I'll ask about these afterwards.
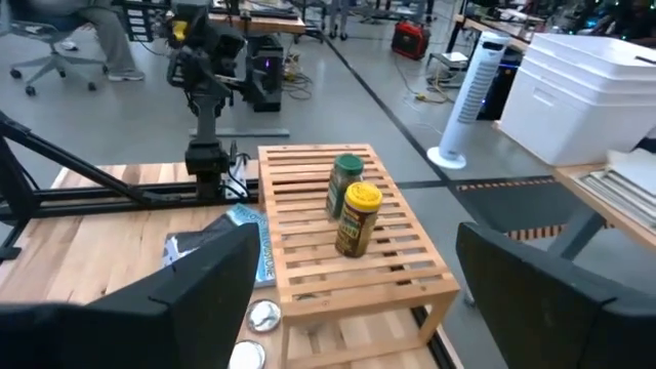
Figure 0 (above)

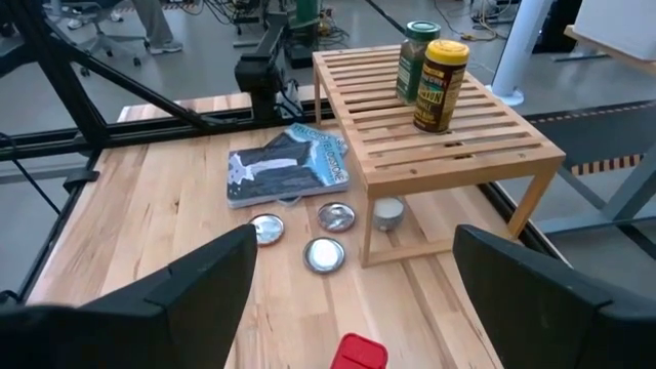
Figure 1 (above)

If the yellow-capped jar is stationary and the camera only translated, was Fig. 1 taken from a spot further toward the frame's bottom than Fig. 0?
yes

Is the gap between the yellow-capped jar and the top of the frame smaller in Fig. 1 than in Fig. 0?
yes

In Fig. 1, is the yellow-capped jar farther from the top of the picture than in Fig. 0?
no

